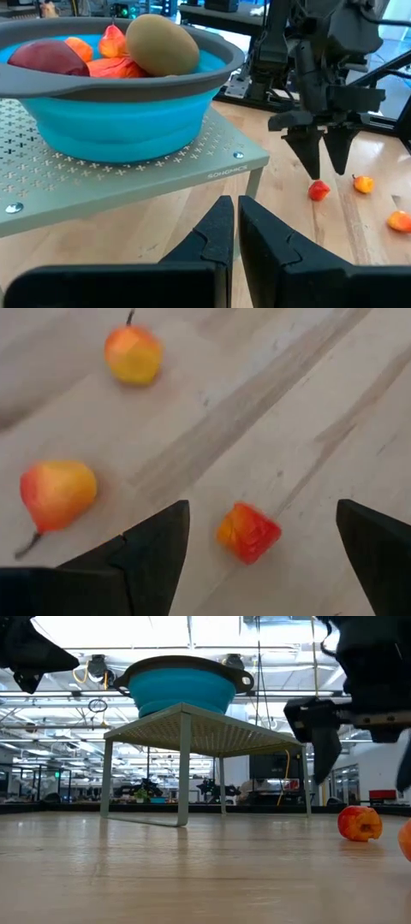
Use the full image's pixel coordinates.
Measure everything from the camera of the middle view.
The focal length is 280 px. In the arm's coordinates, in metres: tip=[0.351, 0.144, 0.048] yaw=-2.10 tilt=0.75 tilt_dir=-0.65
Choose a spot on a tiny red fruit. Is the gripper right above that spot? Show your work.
Tiny red fruit: at (248, 532)
Going straight down, the gripper lands at: (253, 520)
Error right in the image ~ -0.003 m
Error up in the image ~ -0.005 m
Image right, in the arm's axes = (cos(yaw), sin(yaw)) = (cos(-2.10), sin(-2.10)) = (-0.505, -0.863)
Image up, in the arm's axes = (-sin(yaw), cos(yaw)) = (0.863, -0.505)
Move = error right * image right + error up * image up = -0.003 * (-0.505, -0.863) + (-0.005) * (0.863, -0.505) = (-0.003, 0.005) m
New position = tip + move = (0.351, 0.144) + (-0.003, 0.005) = (0.348, 0.149) m
Length of the move = sqrt((-0.003)**2 + 0.005**2) = 0.006 m
Lined up (within 0.02 m)? 0.006 < 0.02, so yes
